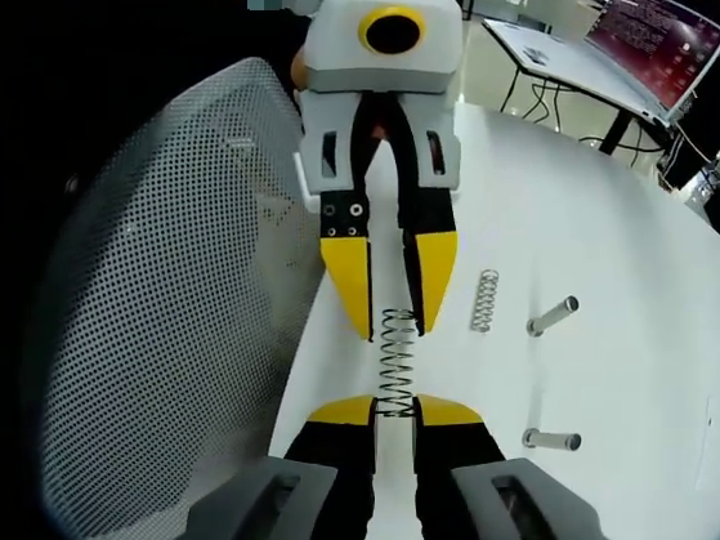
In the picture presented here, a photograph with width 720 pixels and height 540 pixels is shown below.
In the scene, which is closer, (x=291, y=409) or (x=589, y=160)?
(x=291, y=409)

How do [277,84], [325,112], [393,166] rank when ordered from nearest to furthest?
[325,112], [277,84], [393,166]

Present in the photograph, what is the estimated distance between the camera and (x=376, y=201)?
10.72 inches

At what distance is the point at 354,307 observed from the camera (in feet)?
0.40

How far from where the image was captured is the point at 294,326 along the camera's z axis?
0.782ft

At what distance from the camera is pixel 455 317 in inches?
8.08

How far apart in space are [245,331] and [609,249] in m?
0.40

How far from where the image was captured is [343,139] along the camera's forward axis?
0.392 ft

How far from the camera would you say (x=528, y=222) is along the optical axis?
0.816 feet

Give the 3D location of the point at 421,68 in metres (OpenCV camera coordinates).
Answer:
(0.027, -0.096, 0.101)

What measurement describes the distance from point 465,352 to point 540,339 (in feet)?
0.23

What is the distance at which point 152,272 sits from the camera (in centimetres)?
13.1

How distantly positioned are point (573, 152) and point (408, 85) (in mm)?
400

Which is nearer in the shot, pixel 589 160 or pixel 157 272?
pixel 157 272

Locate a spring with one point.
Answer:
[399, 358]

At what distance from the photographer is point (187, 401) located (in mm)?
145

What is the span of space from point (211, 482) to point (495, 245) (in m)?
0.34

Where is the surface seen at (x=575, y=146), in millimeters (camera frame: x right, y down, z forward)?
(368, -224, 330)
